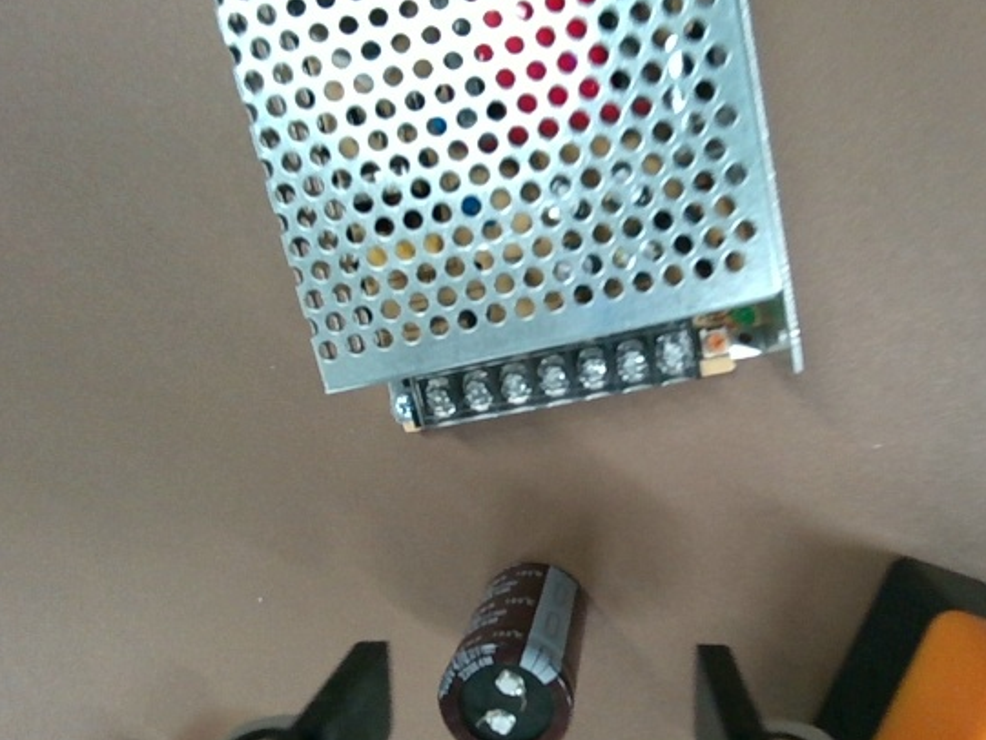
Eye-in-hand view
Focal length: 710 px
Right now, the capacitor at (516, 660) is 2.7 centimetres from the gripper tips.
